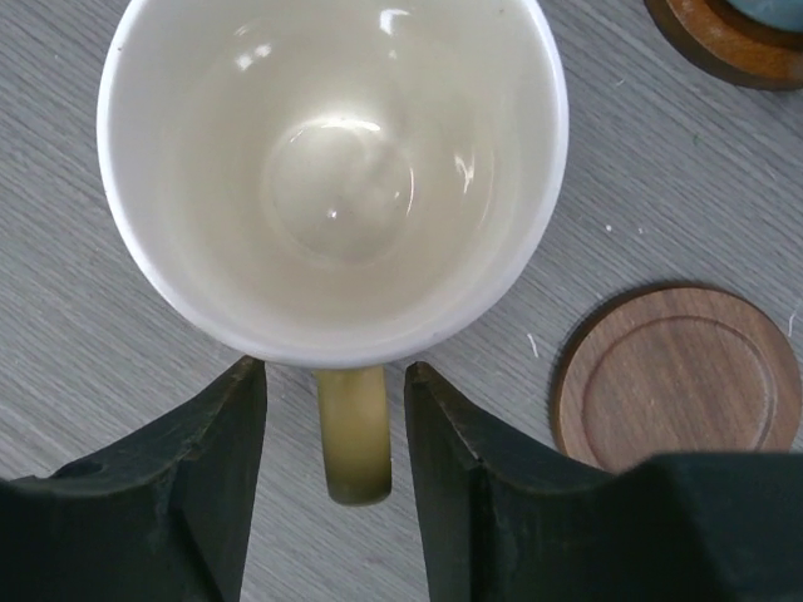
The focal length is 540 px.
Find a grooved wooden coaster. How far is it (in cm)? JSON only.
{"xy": [678, 379], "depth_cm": 19.8}
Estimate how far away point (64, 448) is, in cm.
21.7
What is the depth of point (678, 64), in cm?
19.0
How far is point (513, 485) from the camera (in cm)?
6.2
